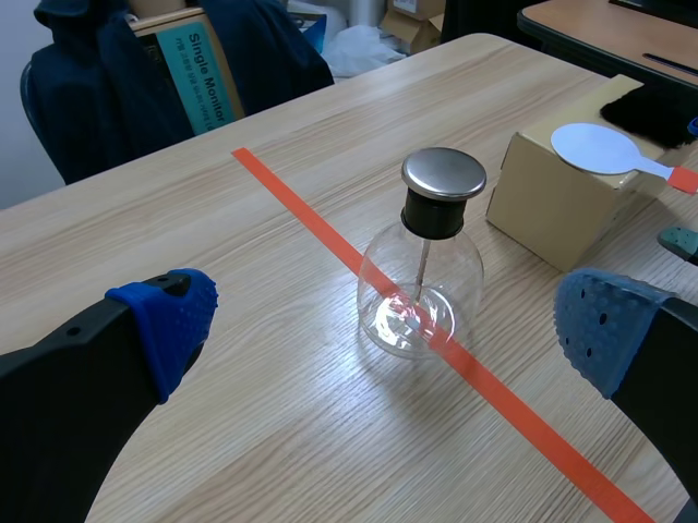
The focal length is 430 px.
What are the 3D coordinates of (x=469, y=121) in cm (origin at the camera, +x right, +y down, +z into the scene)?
(15.3, -19.6, 56.1)

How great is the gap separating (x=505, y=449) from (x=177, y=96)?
55.9 cm

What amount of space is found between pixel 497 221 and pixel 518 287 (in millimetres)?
77

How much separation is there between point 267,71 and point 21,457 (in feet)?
2.063

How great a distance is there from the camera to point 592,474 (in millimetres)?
285

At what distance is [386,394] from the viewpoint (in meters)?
0.323

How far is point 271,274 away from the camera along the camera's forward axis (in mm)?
398

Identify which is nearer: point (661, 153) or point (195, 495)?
point (195, 495)

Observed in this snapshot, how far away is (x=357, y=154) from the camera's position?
0.515 metres

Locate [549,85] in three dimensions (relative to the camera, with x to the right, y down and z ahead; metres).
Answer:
(0.288, -0.272, 0.623)

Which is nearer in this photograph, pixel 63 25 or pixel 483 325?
pixel 483 325

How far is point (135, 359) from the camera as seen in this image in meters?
0.085

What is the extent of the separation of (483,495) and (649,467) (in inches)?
4.58

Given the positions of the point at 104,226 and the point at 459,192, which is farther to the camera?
the point at 104,226

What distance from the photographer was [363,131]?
1.796 feet

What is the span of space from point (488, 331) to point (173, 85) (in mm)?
495

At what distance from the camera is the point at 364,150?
20.47 inches

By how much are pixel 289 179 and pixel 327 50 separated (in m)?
1.660

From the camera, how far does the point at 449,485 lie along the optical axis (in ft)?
0.924

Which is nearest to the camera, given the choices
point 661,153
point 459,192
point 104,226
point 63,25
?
point 459,192

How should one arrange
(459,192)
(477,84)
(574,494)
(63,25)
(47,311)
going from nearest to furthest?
(459,192) → (574,494) → (47,311) → (63,25) → (477,84)

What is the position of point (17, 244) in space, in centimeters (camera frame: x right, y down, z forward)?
(-33.5, -2.6, 42.5)

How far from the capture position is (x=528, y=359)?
0.341 m
